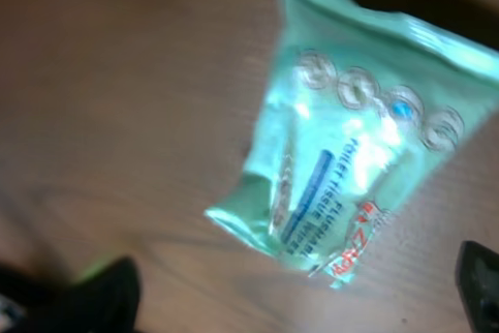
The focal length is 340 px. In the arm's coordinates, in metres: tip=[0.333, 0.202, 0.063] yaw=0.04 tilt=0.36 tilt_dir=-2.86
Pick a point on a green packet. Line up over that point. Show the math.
Green packet: pixel (387, 88)
Going straight down, the gripper lands at: (347, 154)
Offset right in the picture ≈ 0.017 m
Offset up in the picture ≈ 0.048 m
Picture right, in the arm's axes = (cos(yaw), sin(yaw)) = (cos(0.04), sin(0.04)) = (0.999, 0.040)
Picture up, in the arm's axes = (-sin(yaw), cos(yaw)) = (-0.040, 0.999)
Move = offset right × picture right + offset up × picture up = 0.017 × (0.999, 0.040) + 0.048 × (-0.040, 0.999) = (0.015, 0.049) m
Target = tip + move = (0.333, 0.202) + (0.015, 0.049) = (0.348, 0.251) m
Distance to move = √(0.015² + 0.049²) = 0.051 m
Lined up before moving (within 0.02 m)? 0.051 ≥ 0.02, so no
